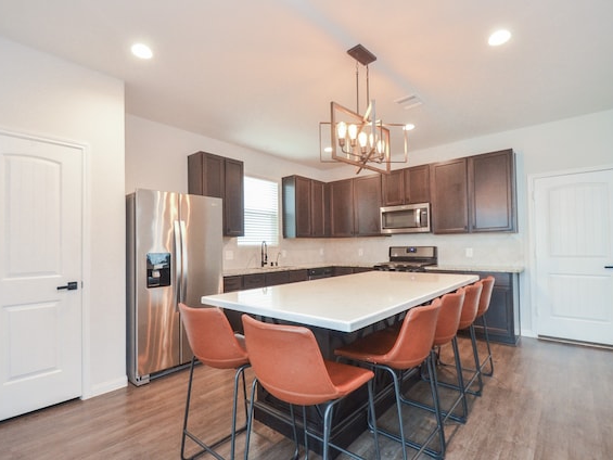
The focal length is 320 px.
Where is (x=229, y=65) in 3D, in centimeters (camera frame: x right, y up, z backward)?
(-65, 137, -269)

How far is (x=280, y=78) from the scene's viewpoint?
2.92m

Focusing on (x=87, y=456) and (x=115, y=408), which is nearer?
(x=87, y=456)

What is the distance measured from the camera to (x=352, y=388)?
4.57 ft

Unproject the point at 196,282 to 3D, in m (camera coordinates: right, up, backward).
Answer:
(-1.14, -0.54, -3.34)

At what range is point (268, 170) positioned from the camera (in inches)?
210

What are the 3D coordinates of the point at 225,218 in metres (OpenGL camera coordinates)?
(-1.06, 0.15, -4.18)

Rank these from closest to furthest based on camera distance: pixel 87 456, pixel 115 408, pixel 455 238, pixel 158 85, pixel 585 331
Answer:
pixel 87 456
pixel 115 408
pixel 158 85
pixel 585 331
pixel 455 238

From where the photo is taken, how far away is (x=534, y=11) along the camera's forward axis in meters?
2.14

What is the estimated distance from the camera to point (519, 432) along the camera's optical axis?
2.13m

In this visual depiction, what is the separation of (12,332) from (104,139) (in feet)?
5.41

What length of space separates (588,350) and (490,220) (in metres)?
1.75

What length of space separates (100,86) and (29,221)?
1.27 metres

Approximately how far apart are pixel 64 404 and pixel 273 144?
3771 millimetres

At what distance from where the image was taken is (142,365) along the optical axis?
2.92 m

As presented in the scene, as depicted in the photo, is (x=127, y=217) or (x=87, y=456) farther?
(x=127, y=217)

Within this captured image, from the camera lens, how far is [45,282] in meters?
2.44

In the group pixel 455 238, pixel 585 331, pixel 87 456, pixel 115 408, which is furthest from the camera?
pixel 455 238

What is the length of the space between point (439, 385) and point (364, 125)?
225 cm

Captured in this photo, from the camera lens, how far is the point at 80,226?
2.62 meters

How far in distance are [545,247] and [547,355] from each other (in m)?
1.35

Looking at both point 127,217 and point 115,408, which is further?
point 127,217

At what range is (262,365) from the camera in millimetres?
1413
